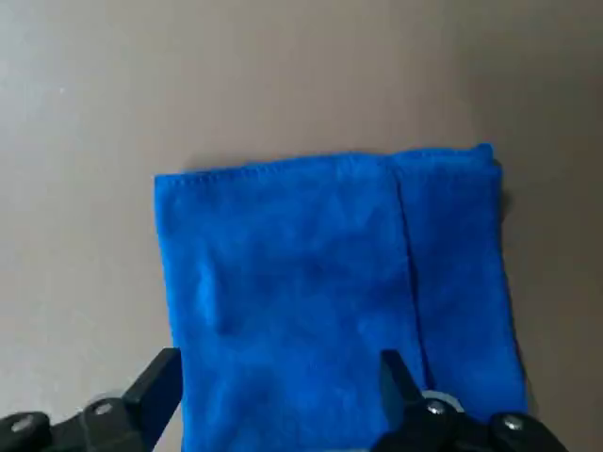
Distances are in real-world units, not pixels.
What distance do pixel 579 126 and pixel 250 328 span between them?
20.9 cm

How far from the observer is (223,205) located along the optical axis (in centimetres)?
17.8

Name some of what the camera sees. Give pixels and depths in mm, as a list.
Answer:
- dishcloth (302, 292): 174 mm

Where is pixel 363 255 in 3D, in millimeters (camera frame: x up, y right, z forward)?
(-14, 29, 178)

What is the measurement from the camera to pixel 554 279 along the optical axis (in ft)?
0.639

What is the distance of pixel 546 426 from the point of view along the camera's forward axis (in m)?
0.189

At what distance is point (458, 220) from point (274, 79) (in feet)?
0.394

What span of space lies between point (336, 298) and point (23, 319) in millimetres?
151

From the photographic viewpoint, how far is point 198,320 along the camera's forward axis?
170mm

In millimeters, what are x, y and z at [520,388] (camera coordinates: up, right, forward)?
(-80, 108, 179)

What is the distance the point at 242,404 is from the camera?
16.6 cm

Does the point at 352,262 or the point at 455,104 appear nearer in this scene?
the point at 352,262

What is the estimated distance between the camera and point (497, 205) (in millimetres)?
189

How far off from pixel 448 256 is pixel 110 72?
196mm

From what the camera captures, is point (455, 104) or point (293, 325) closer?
point (293, 325)

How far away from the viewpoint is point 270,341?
0.560 feet

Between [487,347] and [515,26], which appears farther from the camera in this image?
[515,26]

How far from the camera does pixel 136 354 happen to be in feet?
0.580
